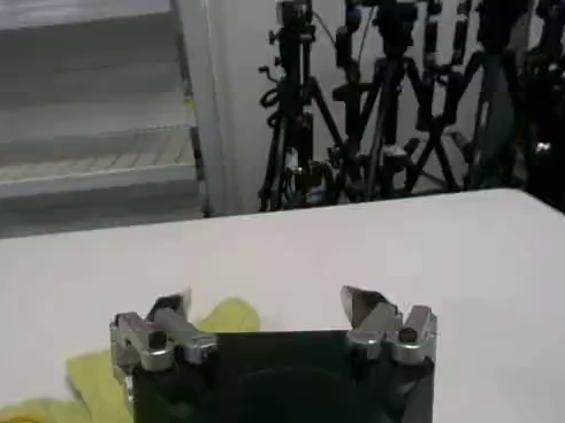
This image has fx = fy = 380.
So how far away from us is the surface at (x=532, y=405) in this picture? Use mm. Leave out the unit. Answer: 240
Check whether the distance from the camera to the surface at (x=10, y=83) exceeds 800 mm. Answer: yes
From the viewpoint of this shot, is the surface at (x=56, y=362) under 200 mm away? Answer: no
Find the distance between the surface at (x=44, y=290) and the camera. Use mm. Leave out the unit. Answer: 376
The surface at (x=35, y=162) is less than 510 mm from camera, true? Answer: no
